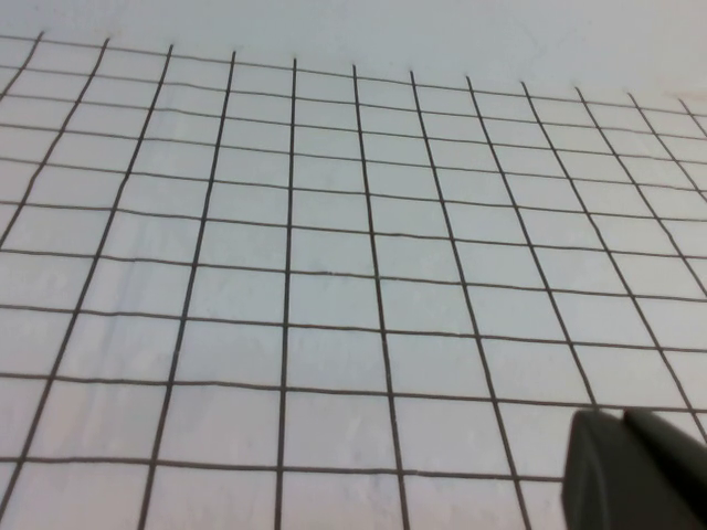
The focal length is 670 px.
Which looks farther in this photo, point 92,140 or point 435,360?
point 92,140

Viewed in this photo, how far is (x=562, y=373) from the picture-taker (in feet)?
1.03

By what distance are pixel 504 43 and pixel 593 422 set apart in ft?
1.44

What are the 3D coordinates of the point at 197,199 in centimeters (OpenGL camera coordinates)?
(-8.1, 4.0, -36.4)

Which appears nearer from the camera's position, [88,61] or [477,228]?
[477,228]

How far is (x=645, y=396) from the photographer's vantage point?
1.019ft

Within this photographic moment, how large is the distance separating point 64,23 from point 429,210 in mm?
288

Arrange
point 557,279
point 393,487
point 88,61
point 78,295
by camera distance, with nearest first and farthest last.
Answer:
point 393,487 < point 78,295 < point 557,279 < point 88,61

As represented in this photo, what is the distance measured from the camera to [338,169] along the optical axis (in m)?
0.40

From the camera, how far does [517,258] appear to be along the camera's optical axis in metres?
0.37

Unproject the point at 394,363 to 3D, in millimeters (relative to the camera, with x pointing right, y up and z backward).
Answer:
(23, -42, -303)

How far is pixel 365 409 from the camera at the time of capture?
283 mm

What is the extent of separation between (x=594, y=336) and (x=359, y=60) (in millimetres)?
275

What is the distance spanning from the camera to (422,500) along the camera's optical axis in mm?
257

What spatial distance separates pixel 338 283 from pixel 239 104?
6.62 inches

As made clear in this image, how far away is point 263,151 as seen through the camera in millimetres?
404

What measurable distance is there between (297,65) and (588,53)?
21.7cm

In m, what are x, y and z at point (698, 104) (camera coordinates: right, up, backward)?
(0.279, 0.133, -0.531)

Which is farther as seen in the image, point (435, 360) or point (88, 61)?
point (88, 61)

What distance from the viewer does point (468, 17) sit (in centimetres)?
47.8

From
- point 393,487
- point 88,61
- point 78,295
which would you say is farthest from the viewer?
point 88,61

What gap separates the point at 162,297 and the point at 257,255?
0.05 m

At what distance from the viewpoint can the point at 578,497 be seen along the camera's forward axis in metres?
0.10
